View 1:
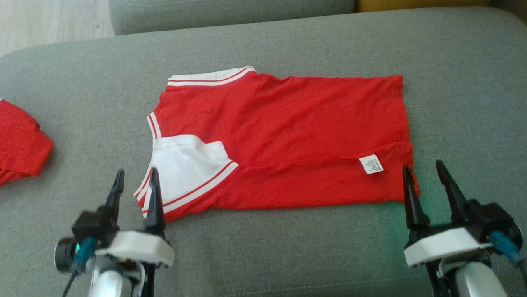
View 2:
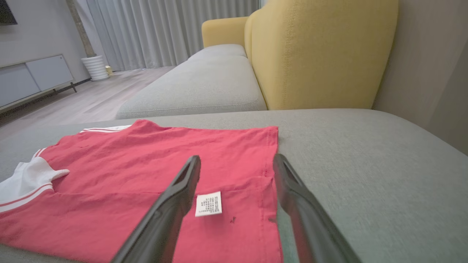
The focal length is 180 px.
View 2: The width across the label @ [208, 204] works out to 2.6 centimetres.
